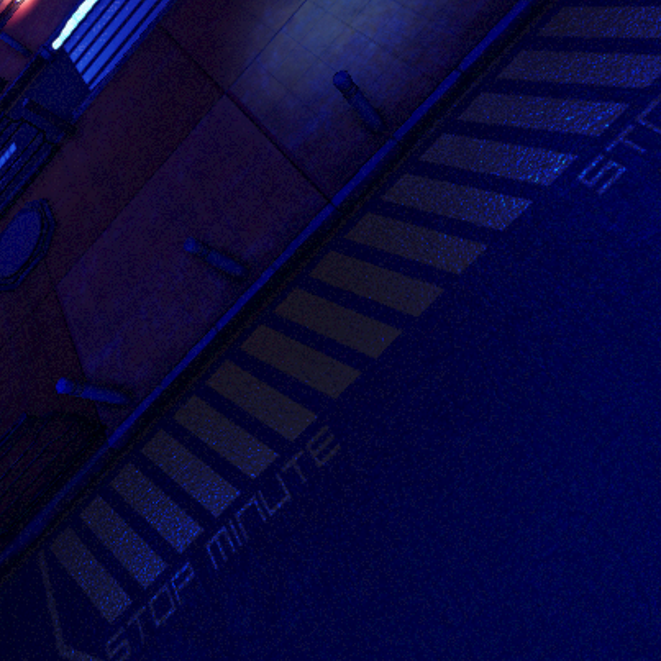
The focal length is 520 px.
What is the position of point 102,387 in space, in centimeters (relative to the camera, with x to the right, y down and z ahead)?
(-329, 82, 811)

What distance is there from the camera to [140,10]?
13.0 m

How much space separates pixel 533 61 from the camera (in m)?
6.49

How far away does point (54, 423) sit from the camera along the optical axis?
9338mm

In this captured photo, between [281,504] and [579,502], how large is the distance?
3504 mm

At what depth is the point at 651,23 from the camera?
575cm

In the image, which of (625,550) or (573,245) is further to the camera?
(573,245)

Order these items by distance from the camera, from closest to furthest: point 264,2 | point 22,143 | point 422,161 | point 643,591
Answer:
point 643,591 → point 422,161 → point 264,2 → point 22,143

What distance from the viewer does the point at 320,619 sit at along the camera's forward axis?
594 centimetres

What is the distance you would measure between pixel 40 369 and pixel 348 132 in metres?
7.00

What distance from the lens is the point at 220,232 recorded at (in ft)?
28.0

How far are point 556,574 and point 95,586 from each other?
641 centimetres

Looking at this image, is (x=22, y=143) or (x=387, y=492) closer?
(x=387, y=492)

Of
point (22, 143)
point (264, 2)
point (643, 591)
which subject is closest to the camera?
point (643, 591)

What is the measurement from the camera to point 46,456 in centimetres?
918

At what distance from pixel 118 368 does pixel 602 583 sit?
292 inches

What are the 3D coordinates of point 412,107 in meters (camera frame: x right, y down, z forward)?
(1.17, -3.12, 7.13)

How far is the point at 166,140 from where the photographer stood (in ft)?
33.5

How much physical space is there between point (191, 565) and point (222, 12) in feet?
32.9

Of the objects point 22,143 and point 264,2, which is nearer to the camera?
point 264,2

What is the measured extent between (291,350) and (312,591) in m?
2.95

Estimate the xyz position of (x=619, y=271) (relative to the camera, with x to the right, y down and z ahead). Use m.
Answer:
(3.03, -0.62, 5.20)

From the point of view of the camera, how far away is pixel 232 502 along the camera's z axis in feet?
23.2
